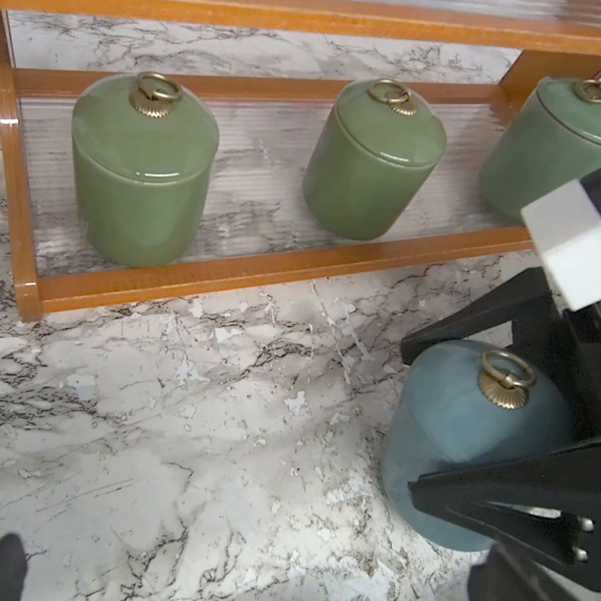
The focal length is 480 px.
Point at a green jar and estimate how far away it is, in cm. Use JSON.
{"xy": [144, 130], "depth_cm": 23.2}
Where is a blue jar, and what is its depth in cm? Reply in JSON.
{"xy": [453, 427], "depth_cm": 22.0}
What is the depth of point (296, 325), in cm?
31.7
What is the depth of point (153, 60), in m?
0.418
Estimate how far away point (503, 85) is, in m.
0.503
